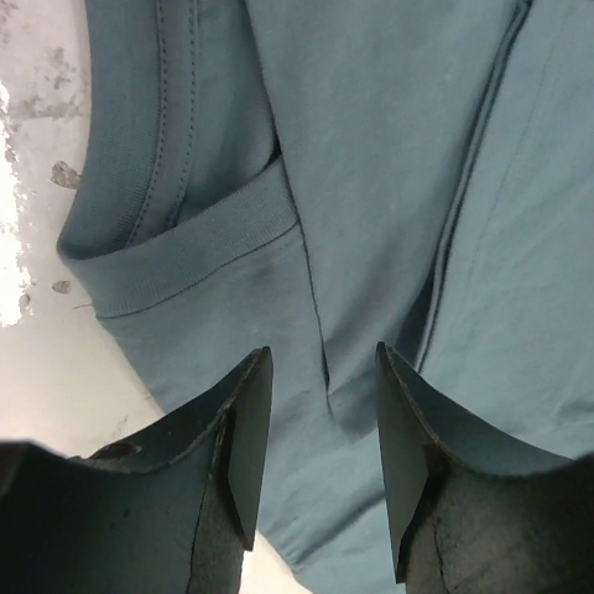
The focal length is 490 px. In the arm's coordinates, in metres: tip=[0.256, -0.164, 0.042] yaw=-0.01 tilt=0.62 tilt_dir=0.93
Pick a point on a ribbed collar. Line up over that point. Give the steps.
Ribbed collar: at (128, 124)
Spot straight below the gripper: (283, 313)
Gap right in the picture ~ -0.044 m
Gap up in the picture ~ 0.068 m
Picture right, in the arm's axes = (cos(yaw), sin(yaw)) = (cos(-0.01), sin(-0.01)) = (1.000, -0.010)
Picture up, in the arm's axes = (-sin(yaw), cos(yaw)) = (0.010, 1.000)
Move = gap right * picture right + gap up * picture up = -0.044 * (1.000, -0.010) + 0.068 * (0.010, 1.000) = (-0.043, 0.068) m
New position = tip + move = (0.256, -0.164) + (-0.043, 0.068) = (0.213, -0.096) m
Length of the move = sqrt((-0.043)**2 + 0.068**2) = 0.080 m
Already lined up (within 0.02 m)? 0.080 >= 0.02, so no
